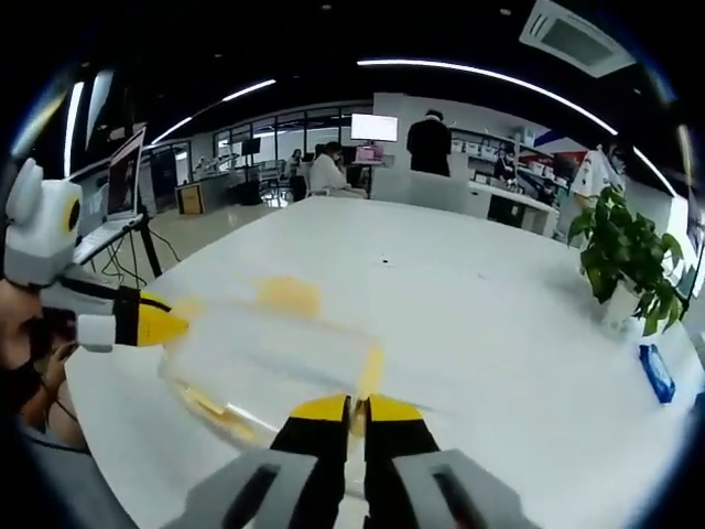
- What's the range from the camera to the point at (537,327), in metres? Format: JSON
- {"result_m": 0.297}
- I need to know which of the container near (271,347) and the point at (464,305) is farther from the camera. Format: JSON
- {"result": "point at (464,305)"}
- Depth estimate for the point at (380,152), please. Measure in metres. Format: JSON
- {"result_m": 2.701}
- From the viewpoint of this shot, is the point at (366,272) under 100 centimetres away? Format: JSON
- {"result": true}
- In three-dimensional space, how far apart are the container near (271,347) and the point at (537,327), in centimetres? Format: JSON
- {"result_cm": 41.3}
